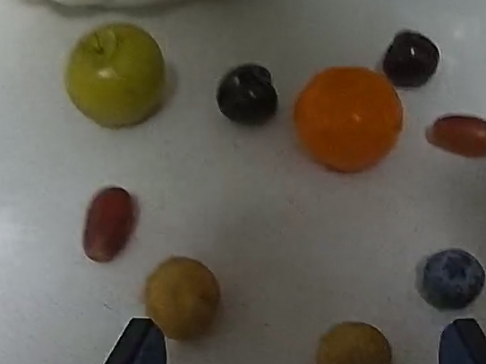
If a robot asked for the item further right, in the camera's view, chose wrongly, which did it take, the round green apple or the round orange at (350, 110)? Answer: the round green apple
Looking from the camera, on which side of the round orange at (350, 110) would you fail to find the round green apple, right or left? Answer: right
